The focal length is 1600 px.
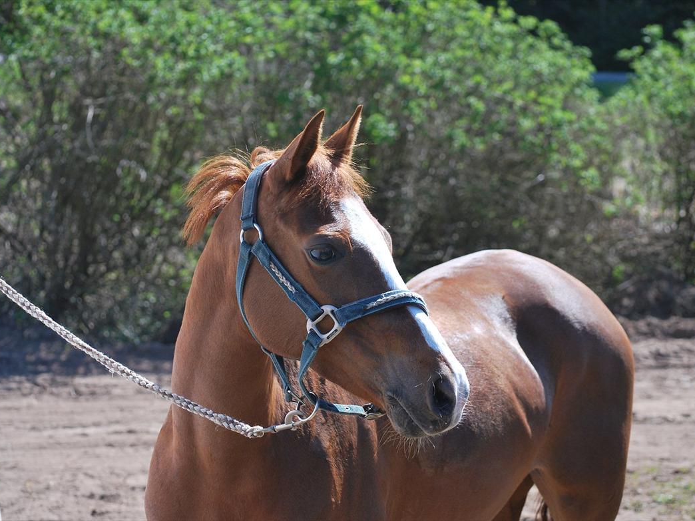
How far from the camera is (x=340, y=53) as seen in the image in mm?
16094

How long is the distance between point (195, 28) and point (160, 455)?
10.6 m

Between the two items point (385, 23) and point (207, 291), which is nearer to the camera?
point (207, 291)

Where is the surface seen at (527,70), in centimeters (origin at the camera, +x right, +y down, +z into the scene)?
(191, -202, 1701)

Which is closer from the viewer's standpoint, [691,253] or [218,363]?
[218,363]

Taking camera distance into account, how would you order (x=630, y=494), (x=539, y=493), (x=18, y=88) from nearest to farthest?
(x=539, y=493) < (x=630, y=494) < (x=18, y=88)

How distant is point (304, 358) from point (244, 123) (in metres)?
11.9

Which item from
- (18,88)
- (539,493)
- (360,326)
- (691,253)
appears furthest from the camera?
(691,253)

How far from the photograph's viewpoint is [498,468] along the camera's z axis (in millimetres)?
5890

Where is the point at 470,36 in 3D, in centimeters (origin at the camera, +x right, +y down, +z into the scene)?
(130, -238, 1700)

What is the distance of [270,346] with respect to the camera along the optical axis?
437 centimetres

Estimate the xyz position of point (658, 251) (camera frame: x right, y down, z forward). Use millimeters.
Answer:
(3571, -107, 18358)

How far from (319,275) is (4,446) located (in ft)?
22.5

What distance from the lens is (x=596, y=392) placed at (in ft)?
22.2

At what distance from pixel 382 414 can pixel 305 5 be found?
12.0 meters

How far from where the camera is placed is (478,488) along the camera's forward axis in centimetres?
577

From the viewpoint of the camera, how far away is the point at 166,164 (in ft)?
52.2

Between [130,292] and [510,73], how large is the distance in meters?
4.72

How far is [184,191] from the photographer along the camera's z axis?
5.45 m

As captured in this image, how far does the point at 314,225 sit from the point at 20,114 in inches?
451

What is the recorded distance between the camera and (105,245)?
1571cm

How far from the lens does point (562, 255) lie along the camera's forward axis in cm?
1748

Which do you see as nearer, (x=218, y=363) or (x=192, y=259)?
(x=218, y=363)
